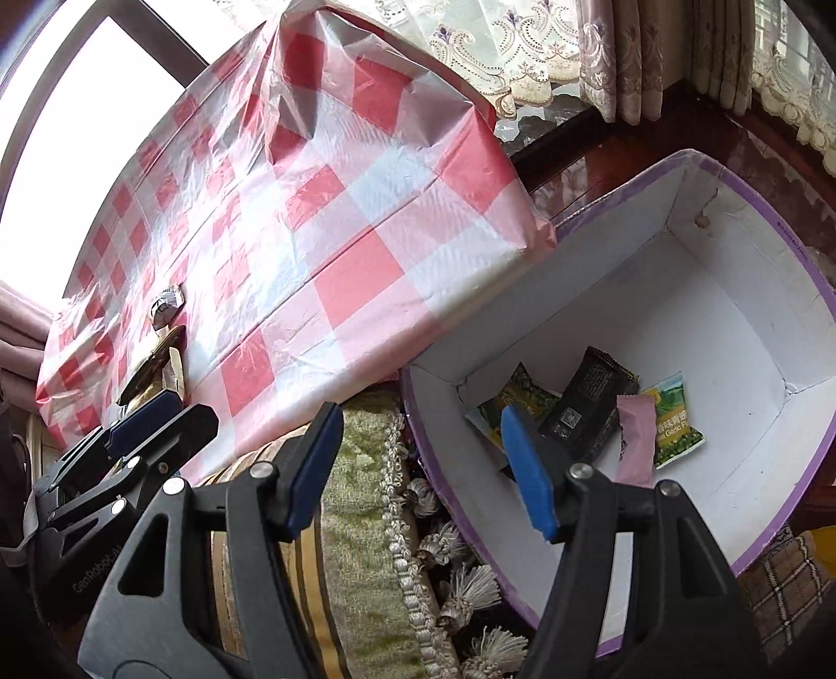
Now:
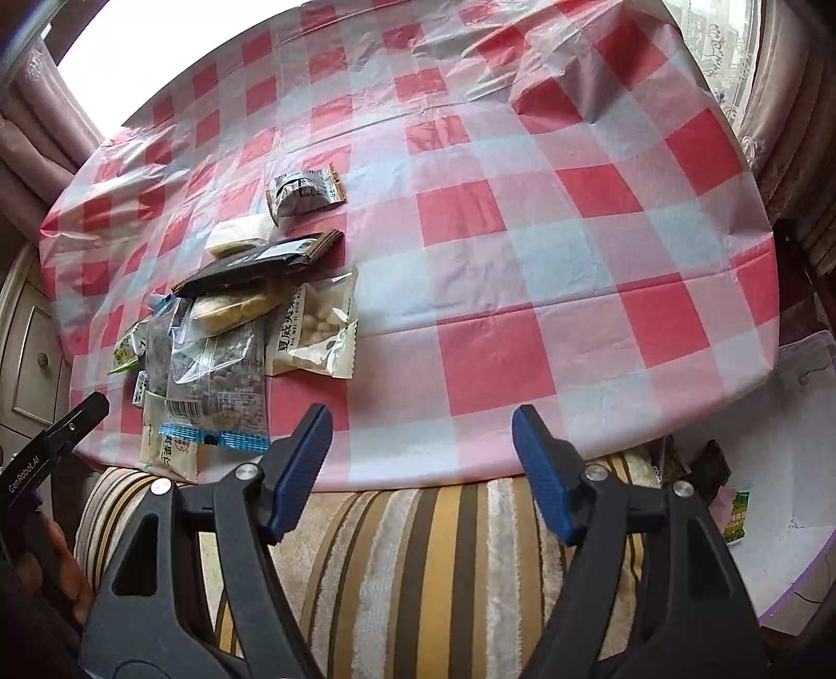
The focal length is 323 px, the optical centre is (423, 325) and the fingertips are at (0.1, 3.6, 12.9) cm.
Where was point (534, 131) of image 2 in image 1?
[280, 174]
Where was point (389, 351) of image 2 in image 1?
[204, 392]
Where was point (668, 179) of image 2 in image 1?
[368, 142]
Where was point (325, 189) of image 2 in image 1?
[175, 298]
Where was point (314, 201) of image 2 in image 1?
[171, 310]
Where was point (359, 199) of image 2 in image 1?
[191, 296]
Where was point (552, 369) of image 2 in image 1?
[271, 363]
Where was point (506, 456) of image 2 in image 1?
[251, 433]
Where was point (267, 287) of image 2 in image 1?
[154, 378]
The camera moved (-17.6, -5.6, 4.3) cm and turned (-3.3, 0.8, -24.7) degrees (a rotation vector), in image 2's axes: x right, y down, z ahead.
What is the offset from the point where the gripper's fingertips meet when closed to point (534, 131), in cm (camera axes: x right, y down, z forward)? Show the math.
Same point in image 1: (280, 174)
Lens distortion: too large to triangulate
Depth ≈ 24.4 cm
Right of the camera ≈ 10.2 cm
Down from the camera ≈ -17.8 cm
From the fingertips = (right, down, depth) − fingertips = (10.2, -17.8, 24.4) − (0.1, 3.6, 12.9) = (10.1, -21.4, 11.5) cm
Between the fingers? no
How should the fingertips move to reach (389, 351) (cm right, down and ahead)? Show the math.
Same point in image 1: (204, 392)
Lens distortion: too large to triangulate
Depth ≈ 18.4 cm
Right of the camera = (x − centre x) × depth ÷ focal length = (389 − 423) × 18.4 ÷ 323 = -1.9 cm
Down from the camera = (y − centre y) × depth ÷ focal length = (351 − 325) × 18.4 ÷ 323 = 1.5 cm
From the fingertips = (right, down, depth) − fingertips = (-1.9, 1.5, 18.4) − (0.1, 3.6, 12.9) = (-2.0, -2.1, 5.5) cm
Between the fingers? no
